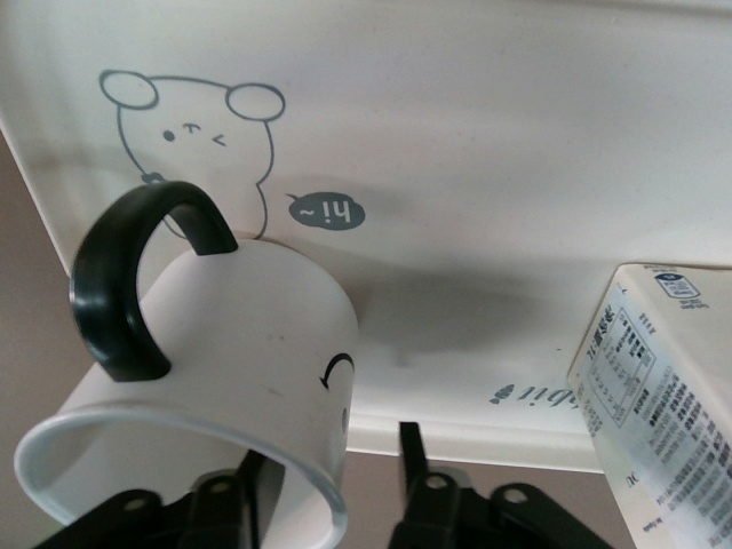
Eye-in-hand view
Query: Where along the depth axis is the cup at pixel (219, 378), counting from the camera?
Result: 115 millimetres
Query: Depth-wise, which is further back, the surface at (403, 458) or the surface at (629, 466)?
Result: the surface at (629, 466)
Query: What's the camera's distance to the surface at (674, 462)?
Result: 138 millimetres
Query: closer to camera: the surface at (408, 305) or the surface at (315, 195)?
Result: the surface at (315, 195)
Query: How far does the surface at (291, 507) sit from the cup at pixel (219, 378)?
Result: 76 millimetres
Query: How far into the scene is the surface at (291, 507), counting from the camera?
Result: 163 millimetres
Query: What's the distance between the surface at (403, 458) and the surface at (315, 195)?
Result: 93 millimetres
Query: The surface at (456, 260) — depth?
Result: 173 millimetres
